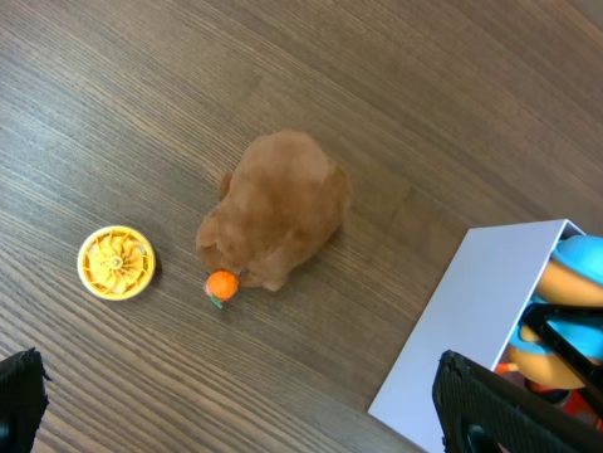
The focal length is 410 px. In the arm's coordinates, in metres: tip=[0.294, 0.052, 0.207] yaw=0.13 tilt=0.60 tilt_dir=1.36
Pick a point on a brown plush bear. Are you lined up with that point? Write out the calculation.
Brown plush bear: pixel (273, 220)
Spot straight below the gripper: (176, 302)
Error right in the image ≈ 0.052 m
Error up in the image ≈ 0.055 m
Image right, in the arm's axes = (cos(yaw), sin(yaw)) = (cos(0.13), sin(0.13)) = (0.992, 0.130)
Image up, in the arm's axes = (-sin(yaw), cos(yaw)) = (-0.130, 0.992)
Move = error right × image right + error up × image up = 0.052 × (0.992, 0.130) + 0.055 × (-0.130, 0.992) = (0.044, 0.061) m
New position = tip + move = (0.294, 0.052) + (0.044, 0.061) = (0.338, 0.113) m
Length of the move = √(0.044² + 0.061²) = 0.075 m
Lined up (within 0.02 m)? 0.075 ≥ 0.02, so no
